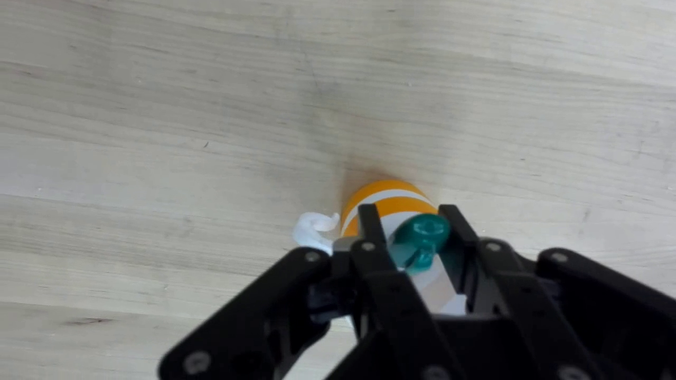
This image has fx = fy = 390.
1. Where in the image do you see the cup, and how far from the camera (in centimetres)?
392,203, 22 cm
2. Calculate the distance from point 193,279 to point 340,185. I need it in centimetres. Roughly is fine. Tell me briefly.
A straight line from point 193,279 to point 340,185 would be 13 cm long.
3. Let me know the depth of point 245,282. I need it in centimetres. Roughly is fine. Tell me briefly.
In camera coordinates, point 245,282 has a depth of 28 cm.
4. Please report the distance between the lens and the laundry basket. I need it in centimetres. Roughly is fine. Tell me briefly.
No laundry basket in view, so I can't say.
